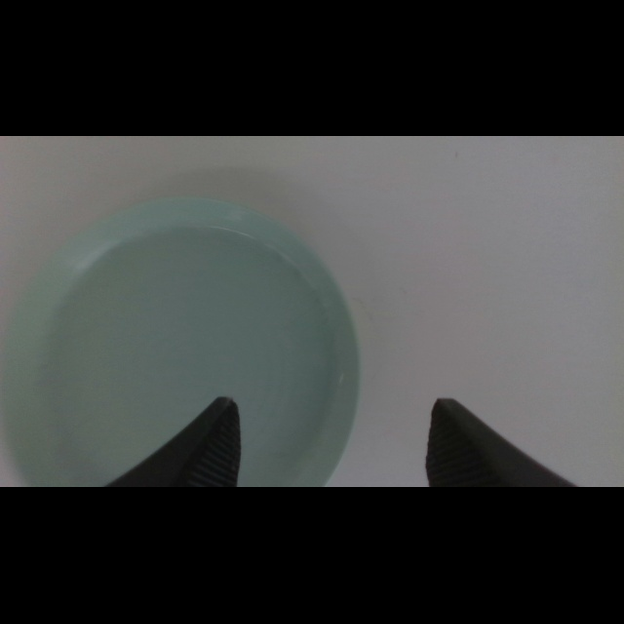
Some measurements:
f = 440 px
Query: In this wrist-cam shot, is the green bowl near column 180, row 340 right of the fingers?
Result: No
